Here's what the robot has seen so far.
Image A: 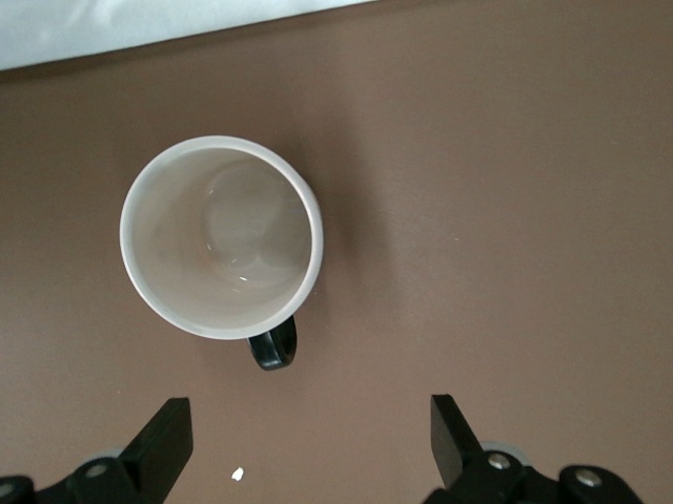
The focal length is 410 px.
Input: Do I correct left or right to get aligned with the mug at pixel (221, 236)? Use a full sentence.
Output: Compared with the jaws, the mug at pixel (221, 236) is off to the left.
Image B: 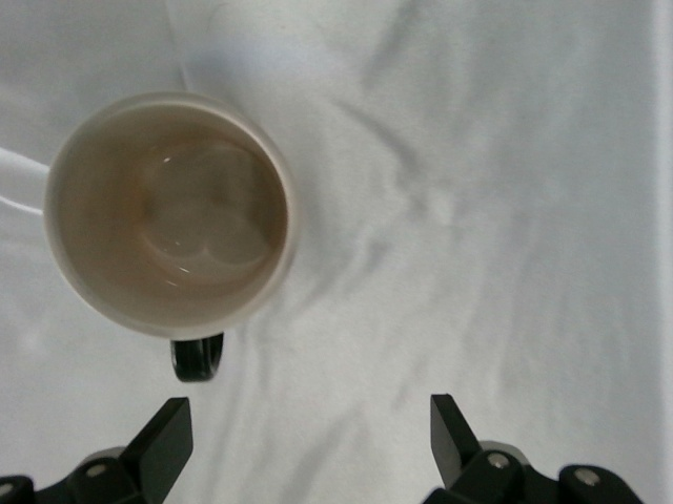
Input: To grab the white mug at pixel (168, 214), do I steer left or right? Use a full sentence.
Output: With respect to the fingers, the white mug at pixel (168, 214) is located on the left.
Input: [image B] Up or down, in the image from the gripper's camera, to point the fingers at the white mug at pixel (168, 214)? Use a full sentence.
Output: For the jaws to point directly at the white mug at pixel (168, 214), the camera frame direction is up.
